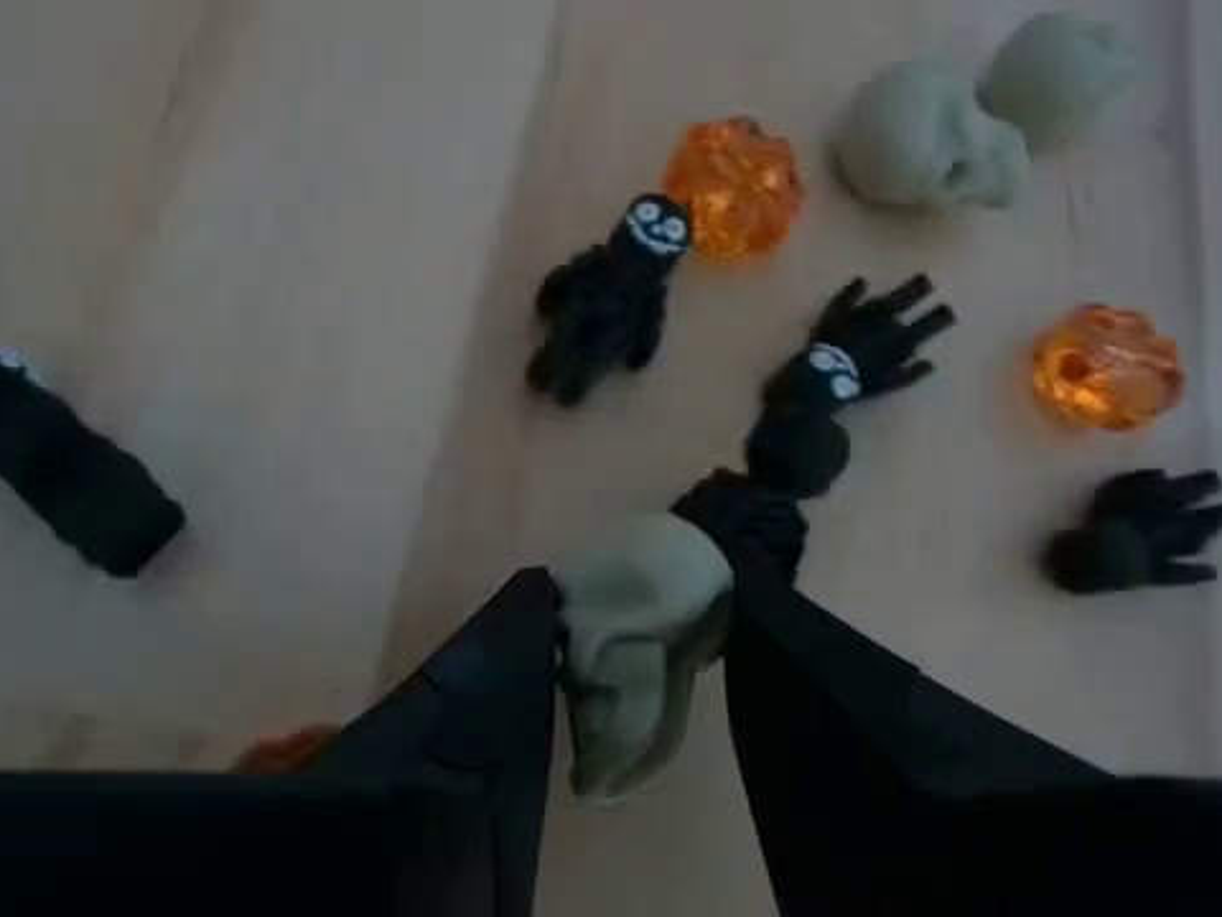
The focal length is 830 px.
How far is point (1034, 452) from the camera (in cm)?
14.4
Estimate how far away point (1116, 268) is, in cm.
16.0
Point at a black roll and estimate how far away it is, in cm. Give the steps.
Pixel: (52, 459)
Endpoints: (19, 492), (80, 418)
Span in the image = √((80 - 19)² + (492 - 418)²) = 96 px
Actual span ≈ 1.1 cm
Distance = focal length × actual span / span in the image = 830 × 1.1 / 96 = 9.5 cm
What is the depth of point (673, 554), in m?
0.097
